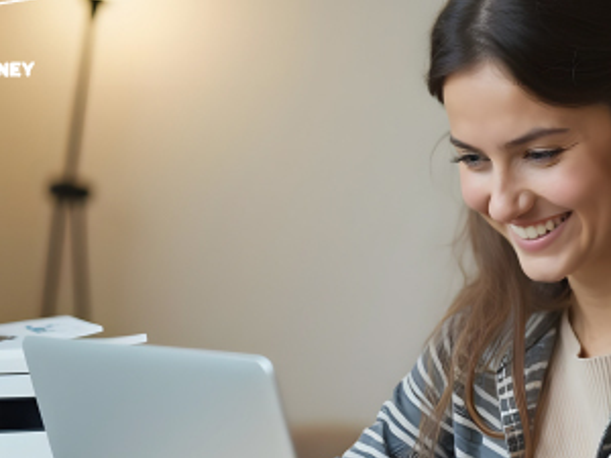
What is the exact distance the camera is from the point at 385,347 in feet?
10.3

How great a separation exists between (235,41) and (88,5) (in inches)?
13.5

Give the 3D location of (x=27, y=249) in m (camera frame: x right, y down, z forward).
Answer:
(-0.59, 0.04, 2.86)

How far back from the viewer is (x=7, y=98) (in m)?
2.81

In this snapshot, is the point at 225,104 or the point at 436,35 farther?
the point at 225,104

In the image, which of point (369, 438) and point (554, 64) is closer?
point (554, 64)

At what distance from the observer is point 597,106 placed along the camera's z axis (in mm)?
1323

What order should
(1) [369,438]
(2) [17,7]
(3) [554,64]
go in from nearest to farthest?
1. (3) [554,64]
2. (1) [369,438]
3. (2) [17,7]

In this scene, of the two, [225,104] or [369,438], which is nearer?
[369,438]

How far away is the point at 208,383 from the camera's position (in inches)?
35.3

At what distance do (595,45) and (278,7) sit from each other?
5.87 feet

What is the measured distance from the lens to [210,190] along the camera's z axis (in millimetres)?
2995

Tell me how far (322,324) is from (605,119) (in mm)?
1823

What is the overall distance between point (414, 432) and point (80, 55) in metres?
1.61

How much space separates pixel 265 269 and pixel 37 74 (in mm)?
665

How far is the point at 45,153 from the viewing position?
2866mm

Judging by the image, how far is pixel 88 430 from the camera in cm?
103

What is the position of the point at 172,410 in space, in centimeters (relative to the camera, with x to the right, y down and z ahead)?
(-9, 13, 94)

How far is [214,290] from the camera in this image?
3.01 meters

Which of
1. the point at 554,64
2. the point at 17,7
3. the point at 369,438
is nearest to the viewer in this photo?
the point at 554,64

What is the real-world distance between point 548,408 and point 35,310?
166cm

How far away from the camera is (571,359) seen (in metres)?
1.44

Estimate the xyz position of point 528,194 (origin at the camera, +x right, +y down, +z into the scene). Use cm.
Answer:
(22, -3, 132)
